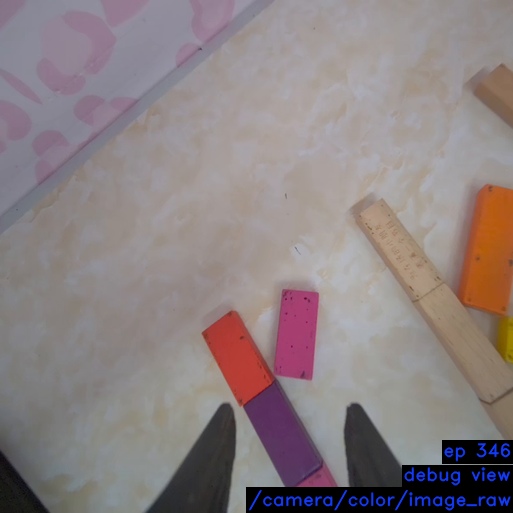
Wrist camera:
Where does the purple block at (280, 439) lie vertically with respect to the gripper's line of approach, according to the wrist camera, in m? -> 0.115 down
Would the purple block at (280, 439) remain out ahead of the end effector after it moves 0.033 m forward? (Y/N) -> Y
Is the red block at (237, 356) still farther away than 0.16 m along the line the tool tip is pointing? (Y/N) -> N
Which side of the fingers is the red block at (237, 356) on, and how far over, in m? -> 0.040 left
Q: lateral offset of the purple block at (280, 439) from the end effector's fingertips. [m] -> 0.006 left
